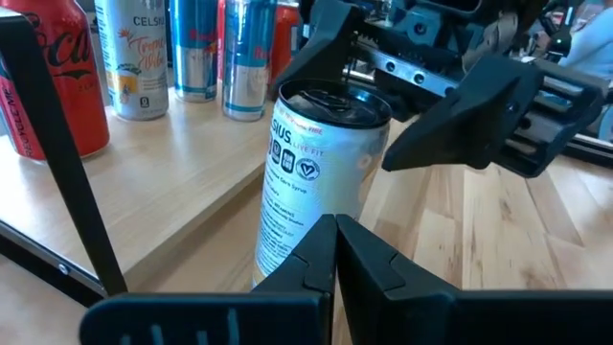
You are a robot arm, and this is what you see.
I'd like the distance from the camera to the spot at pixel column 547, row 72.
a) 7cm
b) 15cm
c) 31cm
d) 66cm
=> b)
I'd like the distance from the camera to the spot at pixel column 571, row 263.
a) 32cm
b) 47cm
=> a)
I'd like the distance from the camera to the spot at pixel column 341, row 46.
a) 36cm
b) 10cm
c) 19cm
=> c)
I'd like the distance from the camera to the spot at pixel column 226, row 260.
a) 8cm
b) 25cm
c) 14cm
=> b)
